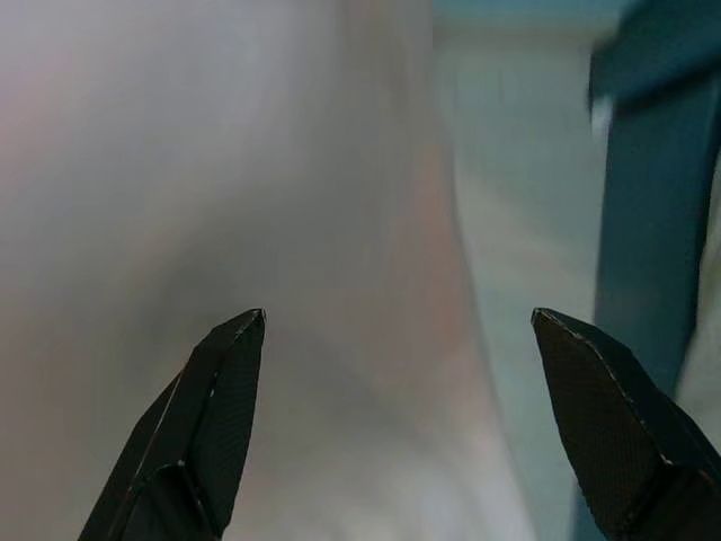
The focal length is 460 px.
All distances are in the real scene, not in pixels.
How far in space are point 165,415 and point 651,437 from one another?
0.074m

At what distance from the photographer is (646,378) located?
0.078 metres

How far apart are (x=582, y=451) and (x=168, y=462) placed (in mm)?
73

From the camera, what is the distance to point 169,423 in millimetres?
71

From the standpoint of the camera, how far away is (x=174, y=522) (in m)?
0.065

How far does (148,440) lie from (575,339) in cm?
7.9

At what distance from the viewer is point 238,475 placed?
8.6 centimetres

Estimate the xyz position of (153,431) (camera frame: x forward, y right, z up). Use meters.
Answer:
(0.071, -0.032, -0.026)

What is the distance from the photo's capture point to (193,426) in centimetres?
7.0

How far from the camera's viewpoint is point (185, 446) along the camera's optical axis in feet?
0.221

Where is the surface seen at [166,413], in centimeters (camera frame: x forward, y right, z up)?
(7.3, -3.1, -2.4)

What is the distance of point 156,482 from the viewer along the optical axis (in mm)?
64

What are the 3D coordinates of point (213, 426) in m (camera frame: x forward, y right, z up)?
(0.074, -0.024, -0.026)

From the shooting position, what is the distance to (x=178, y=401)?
74 mm

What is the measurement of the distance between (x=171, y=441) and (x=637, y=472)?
0.232 ft

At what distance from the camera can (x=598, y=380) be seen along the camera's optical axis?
0.266ft

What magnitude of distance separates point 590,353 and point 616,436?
0.015 meters
